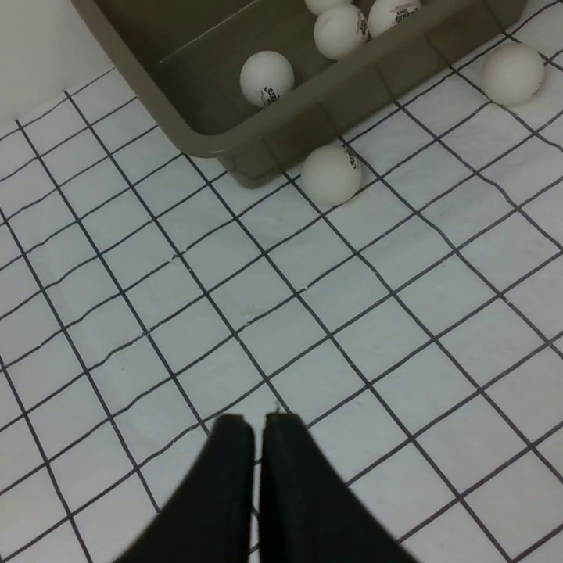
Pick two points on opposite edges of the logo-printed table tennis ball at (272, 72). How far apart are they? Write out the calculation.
Physical size: about 4.0 cm
Opposite edges: (242, 92), (289, 61)
Size in pixels = sqrt((289 - 242)^2 + (92 - 61)^2) = 56 px
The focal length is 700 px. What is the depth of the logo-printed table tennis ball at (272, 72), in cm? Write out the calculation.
Depth = focal length * physical size / size in pixels = 700 * 4.0 / 56 = 50.0 cm
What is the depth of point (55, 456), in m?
0.440
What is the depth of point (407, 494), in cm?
38.0
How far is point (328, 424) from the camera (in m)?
0.408
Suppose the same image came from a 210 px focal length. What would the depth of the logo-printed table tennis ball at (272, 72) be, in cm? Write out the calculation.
Depth = focal length * physical size / size in pixels = 210 * 4.0 / 56 = 15.0 cm
